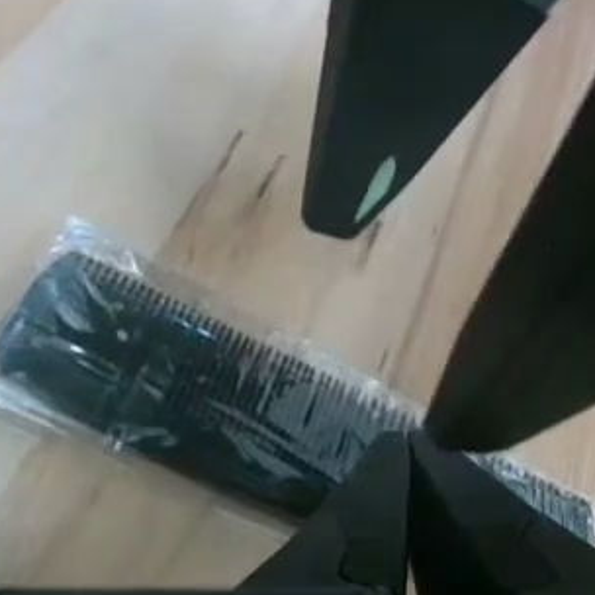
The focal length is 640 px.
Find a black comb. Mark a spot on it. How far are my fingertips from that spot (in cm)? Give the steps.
Where the fingertips would meet: at (415, 457), depth ≈ 11.0 cm
Black comb: at (263, 421), depth ≈ 11.8 cm
Ahead = object depth − fingertip depth = 11.8 − 11.0 = 0.8 cm
Right of the fingertips ≈ -2.7 cm
Down from the fingertips ≈ -0.5 cm
Distance = √(ahead² + right² + down²) = √(0.8² + (-2.7)² + (-0.5)²) = 2.9 cm
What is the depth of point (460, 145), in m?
0.168
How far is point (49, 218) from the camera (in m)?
0.112
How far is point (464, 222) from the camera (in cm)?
15.9
